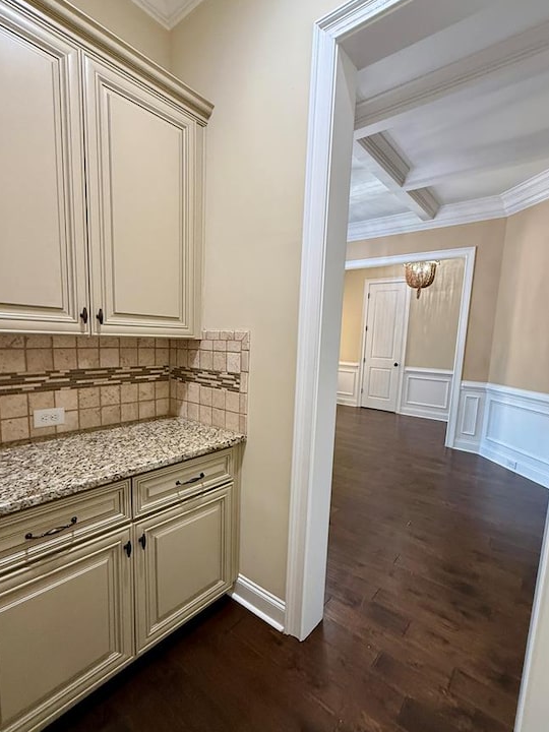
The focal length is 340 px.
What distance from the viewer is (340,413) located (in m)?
6.29

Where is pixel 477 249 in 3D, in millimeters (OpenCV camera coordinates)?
(2518, -1421, 4371)

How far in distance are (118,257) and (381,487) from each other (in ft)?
9.53

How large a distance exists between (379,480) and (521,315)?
2.44m

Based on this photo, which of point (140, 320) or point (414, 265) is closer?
point (140, 320)

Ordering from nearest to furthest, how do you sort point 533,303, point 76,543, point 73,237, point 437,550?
point 76,543
point 73,237
point 437,550
point 533,303

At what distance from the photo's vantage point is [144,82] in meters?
1.53

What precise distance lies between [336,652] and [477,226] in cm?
475

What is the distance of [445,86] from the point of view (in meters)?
1.95

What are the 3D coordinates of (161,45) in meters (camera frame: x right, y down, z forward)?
(-0.62, -1.73, 1.96)

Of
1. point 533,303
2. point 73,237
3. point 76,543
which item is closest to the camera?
point 76,543

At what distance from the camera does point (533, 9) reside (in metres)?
1.57

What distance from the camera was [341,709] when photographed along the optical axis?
1.25 m

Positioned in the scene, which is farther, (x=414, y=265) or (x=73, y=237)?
(x=414, y=265)

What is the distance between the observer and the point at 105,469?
1222 mm

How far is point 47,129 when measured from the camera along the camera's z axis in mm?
1281

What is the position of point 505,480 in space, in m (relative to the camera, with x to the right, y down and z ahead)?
(2.40, 1.20, 3.51)

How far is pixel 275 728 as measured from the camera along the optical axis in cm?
117

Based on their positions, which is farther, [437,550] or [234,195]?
[437,550]

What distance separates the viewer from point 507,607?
180cm

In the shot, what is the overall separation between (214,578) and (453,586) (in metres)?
1.41

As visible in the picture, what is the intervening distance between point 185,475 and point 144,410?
0.66 meters

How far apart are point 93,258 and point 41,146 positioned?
15.4 inches
